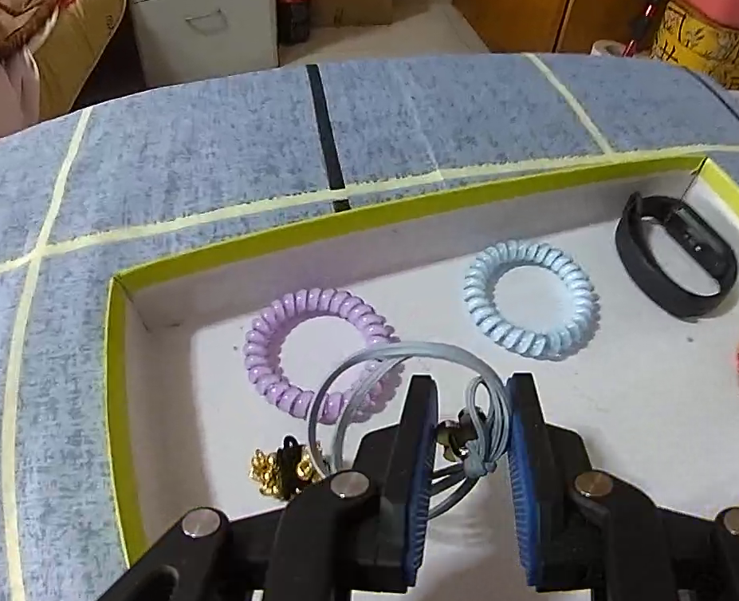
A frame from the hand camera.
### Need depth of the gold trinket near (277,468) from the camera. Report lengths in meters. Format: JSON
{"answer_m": 0.141}

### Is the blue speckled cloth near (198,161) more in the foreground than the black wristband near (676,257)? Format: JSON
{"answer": false}

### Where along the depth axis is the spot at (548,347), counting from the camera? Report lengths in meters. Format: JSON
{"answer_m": 0.169}

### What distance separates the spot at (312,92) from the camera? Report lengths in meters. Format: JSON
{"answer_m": 0.272}

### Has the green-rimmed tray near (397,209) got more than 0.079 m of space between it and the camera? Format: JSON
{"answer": true}

